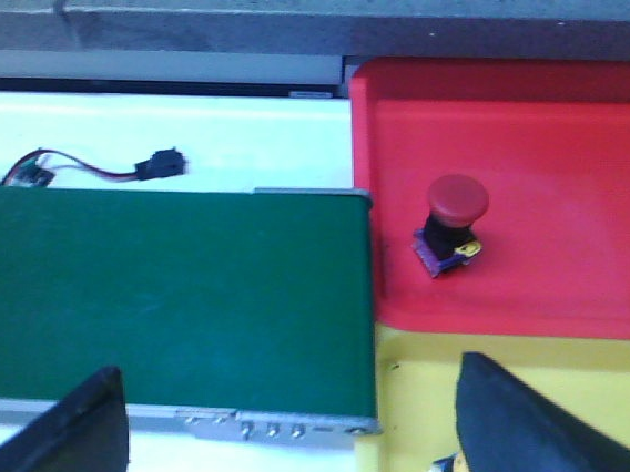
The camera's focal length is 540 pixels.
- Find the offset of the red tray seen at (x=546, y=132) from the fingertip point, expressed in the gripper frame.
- right 8.6 in, up 0.1 in, forward 15.1 in
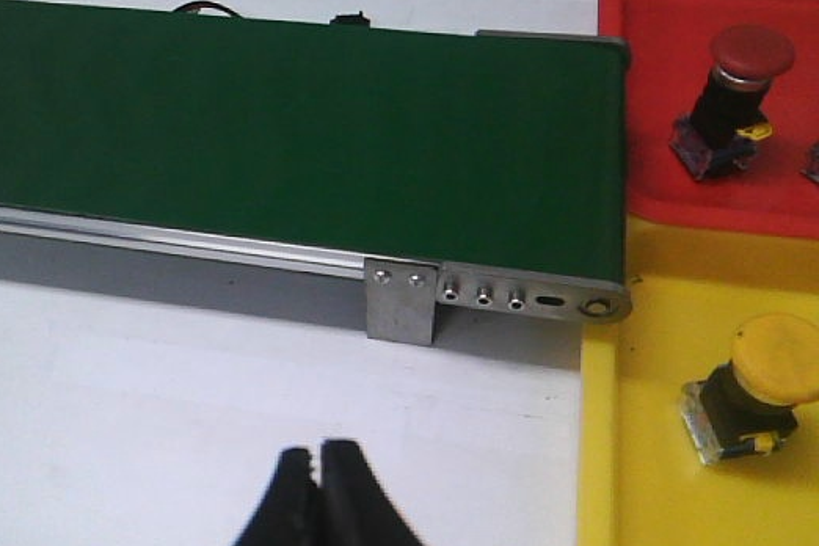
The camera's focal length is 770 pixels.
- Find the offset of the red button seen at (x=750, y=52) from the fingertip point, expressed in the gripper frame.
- right 8.1 in, up 1.9 in, forward 11.7 in
